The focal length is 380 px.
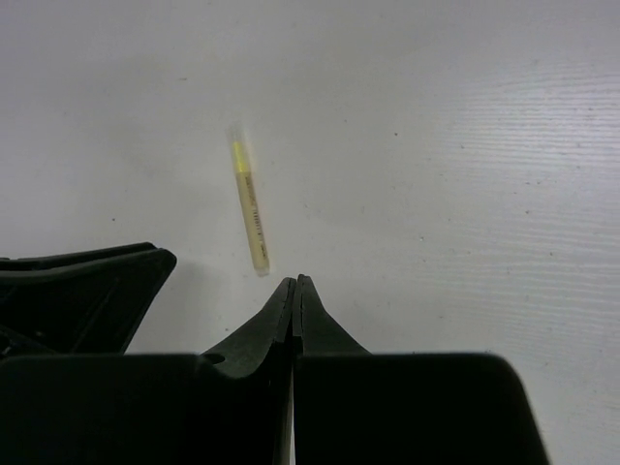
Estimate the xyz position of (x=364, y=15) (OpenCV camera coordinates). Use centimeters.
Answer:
(3.7, -15.4, 26.5)

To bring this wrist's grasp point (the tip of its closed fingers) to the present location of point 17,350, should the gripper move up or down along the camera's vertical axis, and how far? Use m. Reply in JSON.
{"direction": "down", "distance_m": 0.033}

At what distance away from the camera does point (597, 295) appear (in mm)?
218

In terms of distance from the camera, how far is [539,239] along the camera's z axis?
0.750ft

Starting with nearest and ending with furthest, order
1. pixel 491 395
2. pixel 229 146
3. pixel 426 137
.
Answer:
pixel 491 395
pixel 426 137
pixel 229 146

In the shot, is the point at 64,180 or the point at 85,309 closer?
the point at 85,309

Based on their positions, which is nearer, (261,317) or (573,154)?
(261,317)

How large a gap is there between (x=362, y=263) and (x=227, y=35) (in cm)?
21.3

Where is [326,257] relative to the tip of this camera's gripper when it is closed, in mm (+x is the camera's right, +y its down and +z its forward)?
(16, -3, 131)

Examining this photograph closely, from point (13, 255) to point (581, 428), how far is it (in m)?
0.53

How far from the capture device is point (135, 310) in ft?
0.73

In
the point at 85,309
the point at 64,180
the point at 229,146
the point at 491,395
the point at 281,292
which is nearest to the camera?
the point at 491,395

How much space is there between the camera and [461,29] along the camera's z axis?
0.24 meters

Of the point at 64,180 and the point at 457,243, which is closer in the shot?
the point at 457,243

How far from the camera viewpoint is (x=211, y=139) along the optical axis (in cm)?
31.6

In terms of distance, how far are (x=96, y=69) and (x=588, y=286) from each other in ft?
1.44

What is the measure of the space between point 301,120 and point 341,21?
7.4 cm

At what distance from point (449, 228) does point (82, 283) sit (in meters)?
0.22

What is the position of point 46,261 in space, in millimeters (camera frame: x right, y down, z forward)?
(-151, 15, 215)

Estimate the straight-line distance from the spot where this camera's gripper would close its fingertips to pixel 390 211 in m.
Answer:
0.13

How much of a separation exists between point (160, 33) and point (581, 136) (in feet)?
1.10

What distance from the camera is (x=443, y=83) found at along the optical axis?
9.71 inches

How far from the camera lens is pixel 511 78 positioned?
0.761 ft

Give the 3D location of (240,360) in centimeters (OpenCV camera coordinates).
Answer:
(-1.4, 2.4, 7.3)

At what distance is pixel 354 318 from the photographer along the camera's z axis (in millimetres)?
273

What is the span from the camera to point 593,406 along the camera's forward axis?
0.723 ft

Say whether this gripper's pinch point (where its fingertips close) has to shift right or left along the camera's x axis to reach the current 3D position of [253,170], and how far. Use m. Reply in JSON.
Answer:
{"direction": "left", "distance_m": 0.041}
